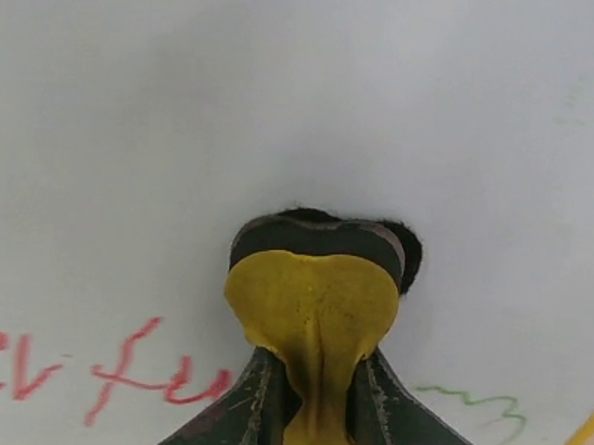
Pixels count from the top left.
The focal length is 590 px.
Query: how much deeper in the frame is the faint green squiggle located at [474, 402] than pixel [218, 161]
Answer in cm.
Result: 4 cm.
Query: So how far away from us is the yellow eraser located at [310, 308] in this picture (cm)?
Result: 12 cm.
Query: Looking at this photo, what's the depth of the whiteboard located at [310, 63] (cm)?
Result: 11 cm.
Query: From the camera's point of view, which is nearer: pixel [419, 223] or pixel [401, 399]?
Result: Pixel [401, 399].
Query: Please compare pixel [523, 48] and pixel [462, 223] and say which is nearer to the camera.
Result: Pixel [523, 48].
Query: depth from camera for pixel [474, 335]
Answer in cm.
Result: 15 cm.
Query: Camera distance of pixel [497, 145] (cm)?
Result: 12 cm.
